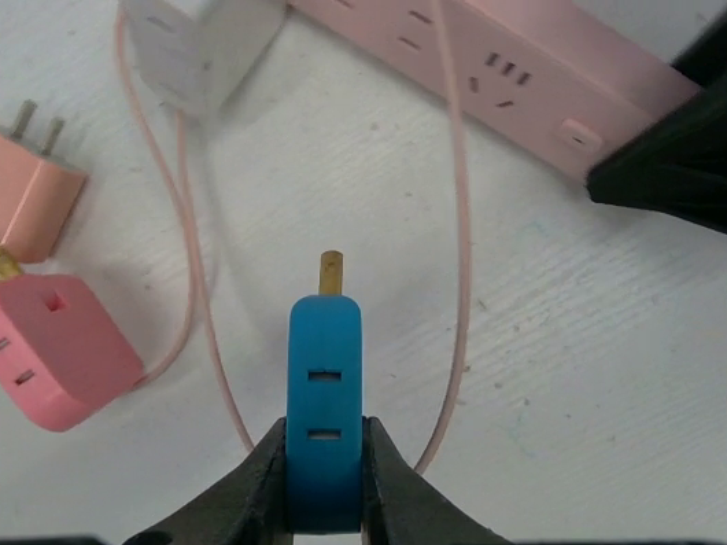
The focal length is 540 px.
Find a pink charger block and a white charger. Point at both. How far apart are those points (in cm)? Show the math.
Pink charger block: pixel (40, 330), depth: about 19.0 cm
White charger: pixel (198, 47), depth: about 17.1 cm
Difference in the image plane: about 11.0 cm
Depth difference = 19.0 - 17.1 = 1.9 cm
Total distance = sqrt(difference in the image plane^2 + depth difference^2) = sqrt(11.0^2 + 1.9^2) = 11.2 cm
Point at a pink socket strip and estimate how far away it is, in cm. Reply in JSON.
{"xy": [549, 76], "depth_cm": 17.9}
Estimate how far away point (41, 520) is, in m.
0.251
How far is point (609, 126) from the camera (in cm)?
18.4
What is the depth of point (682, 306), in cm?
23.5
